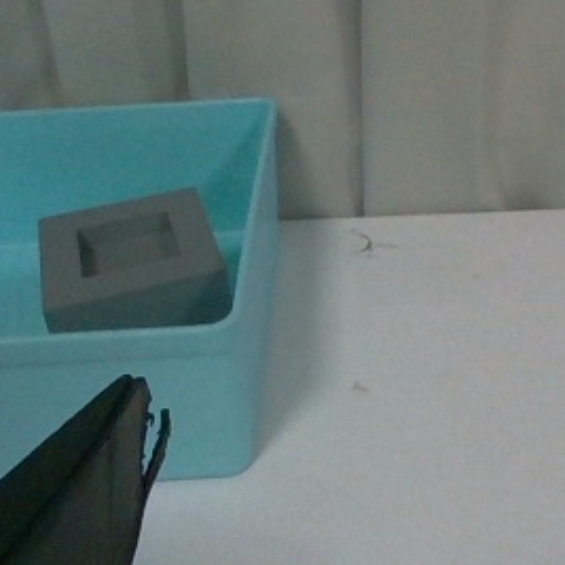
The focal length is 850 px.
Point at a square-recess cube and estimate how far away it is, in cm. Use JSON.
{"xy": [136, 263], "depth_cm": 44.6}
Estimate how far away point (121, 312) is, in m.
0.413
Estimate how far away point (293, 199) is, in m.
0.611
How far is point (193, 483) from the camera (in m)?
0.416
